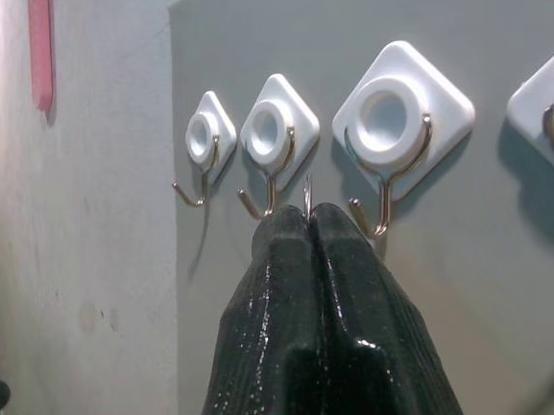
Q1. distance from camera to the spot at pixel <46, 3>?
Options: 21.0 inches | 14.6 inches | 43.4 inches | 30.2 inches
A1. 21.0 inches

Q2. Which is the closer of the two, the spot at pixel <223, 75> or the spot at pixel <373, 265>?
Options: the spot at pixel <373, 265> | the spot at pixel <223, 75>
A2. the spot at pixel <373, 265>

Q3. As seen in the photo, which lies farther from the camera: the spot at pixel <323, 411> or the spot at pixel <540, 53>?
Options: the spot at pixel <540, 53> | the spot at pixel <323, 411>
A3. the spot at pixel <540, 53>

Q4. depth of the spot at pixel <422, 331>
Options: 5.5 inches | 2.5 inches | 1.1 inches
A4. 2.5 inches

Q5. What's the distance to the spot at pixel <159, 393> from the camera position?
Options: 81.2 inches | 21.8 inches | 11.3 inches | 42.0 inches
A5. 11.3 inches

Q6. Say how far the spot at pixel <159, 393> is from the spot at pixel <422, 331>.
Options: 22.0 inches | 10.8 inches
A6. 10.8 inches

